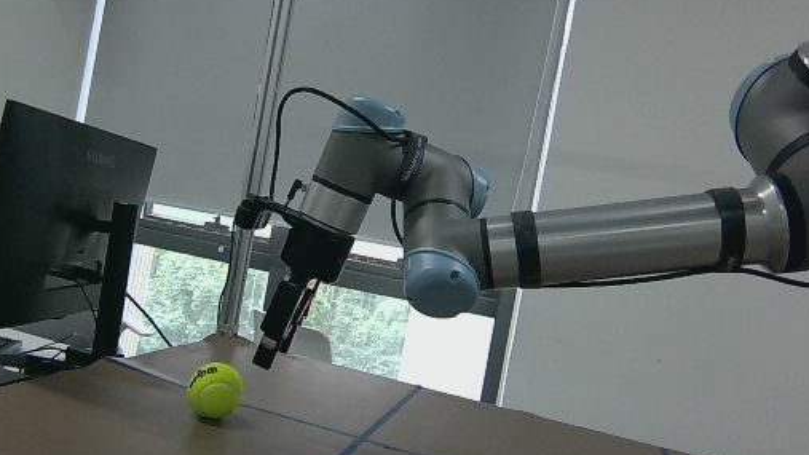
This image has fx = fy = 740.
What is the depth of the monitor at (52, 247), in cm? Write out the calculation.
Real size: about 31.5 cm
Endpoints: (37, 322), (78, 122)
Size in the image = sqrt((78 - 37)^2 + (322 - 122)^2) = 204 px
Depth = focal length * real size / size in the image = 740 * 31.5 / 204 = 114.3 cm
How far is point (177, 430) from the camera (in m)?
0.846
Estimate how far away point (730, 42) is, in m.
2.219
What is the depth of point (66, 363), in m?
1.227
